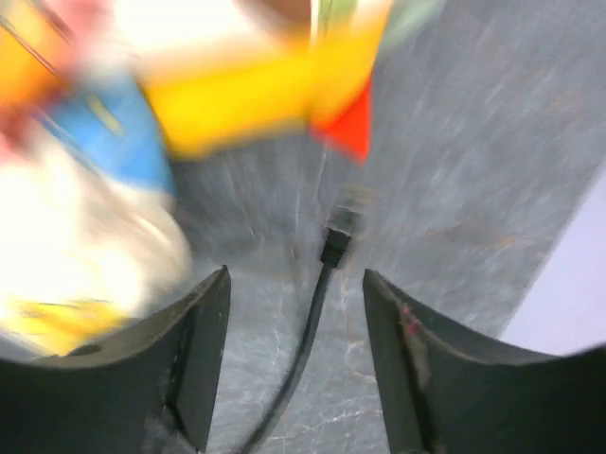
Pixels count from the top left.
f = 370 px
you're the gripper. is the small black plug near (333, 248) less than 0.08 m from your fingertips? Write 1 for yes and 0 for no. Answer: 1
